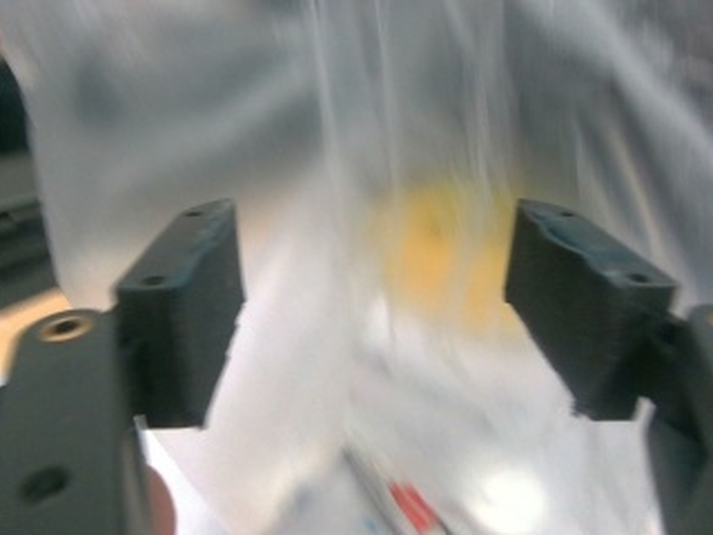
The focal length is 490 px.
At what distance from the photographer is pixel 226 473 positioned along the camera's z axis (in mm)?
284

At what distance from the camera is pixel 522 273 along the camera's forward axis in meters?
0.111

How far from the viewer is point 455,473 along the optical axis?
0.293m

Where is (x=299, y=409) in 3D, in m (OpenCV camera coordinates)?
(-0.037, 0.093, 0.317)

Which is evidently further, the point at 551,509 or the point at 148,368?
the point at 551,509

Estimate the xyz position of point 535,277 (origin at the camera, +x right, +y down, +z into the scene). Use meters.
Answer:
(0.038, 0.002, 0.104)

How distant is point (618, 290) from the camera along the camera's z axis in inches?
3.13

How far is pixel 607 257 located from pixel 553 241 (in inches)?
0.43

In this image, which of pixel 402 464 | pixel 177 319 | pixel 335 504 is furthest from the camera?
pixel 402 464

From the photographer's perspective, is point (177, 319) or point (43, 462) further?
point (177, 319)

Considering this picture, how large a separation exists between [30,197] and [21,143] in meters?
0.160

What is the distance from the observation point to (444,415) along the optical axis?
0.326 meters

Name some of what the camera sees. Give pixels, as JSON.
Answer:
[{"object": "bag", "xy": [379, 134]}]

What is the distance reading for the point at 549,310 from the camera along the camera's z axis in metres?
0.100

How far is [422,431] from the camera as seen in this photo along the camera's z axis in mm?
315

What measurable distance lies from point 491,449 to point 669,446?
0.252m

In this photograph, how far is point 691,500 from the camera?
6.5 cm

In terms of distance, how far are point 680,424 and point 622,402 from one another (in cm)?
1.3
